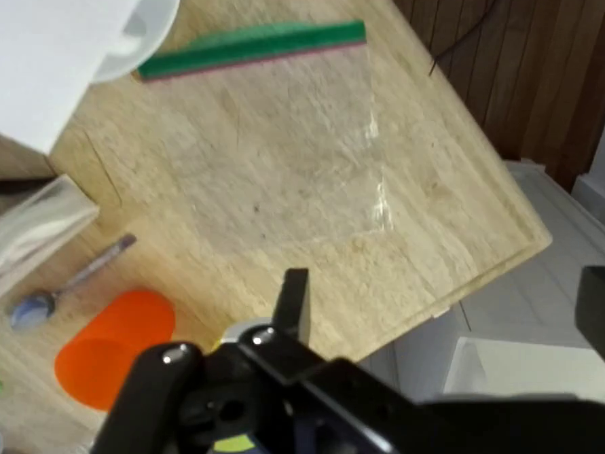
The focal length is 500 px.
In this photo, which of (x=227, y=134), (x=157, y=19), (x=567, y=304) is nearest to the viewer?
(x=157, y=19)

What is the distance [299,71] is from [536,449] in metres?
0.330

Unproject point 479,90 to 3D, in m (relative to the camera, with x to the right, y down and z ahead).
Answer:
(0.470, -0.362, 1.284)

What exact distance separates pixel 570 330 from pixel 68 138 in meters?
0.566

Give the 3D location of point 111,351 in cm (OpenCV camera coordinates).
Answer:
(-16.4, 10.7, 44.7)

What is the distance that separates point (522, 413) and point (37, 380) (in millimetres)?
541

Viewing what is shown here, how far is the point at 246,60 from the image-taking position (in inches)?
14.60

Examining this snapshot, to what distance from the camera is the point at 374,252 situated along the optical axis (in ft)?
1.402

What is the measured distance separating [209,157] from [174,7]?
0.360 ft

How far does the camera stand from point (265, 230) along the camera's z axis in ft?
1.405

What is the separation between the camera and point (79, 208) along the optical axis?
1.338 feet

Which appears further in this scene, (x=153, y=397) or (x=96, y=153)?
(x=96, y=153)

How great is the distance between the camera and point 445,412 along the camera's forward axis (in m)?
0.086

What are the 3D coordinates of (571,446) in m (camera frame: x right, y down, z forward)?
(0.045, 0.037, 0.080)

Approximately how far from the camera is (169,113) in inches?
15.50

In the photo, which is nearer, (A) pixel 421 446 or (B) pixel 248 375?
(A) pixel 421 446

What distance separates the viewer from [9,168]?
16.73 inches

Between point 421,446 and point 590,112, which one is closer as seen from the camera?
point 421,446

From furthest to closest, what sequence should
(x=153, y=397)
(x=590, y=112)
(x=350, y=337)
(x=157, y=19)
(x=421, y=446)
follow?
(x=590, y=112) → (x=350, y=337) → (x=157, y=19) → (x=153, y=397) → (x=421, y=446)

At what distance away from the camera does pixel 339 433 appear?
0.277 ft

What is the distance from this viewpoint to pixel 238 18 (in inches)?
14.16

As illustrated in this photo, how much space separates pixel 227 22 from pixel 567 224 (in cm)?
82.4

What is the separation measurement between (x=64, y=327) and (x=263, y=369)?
0.443 m
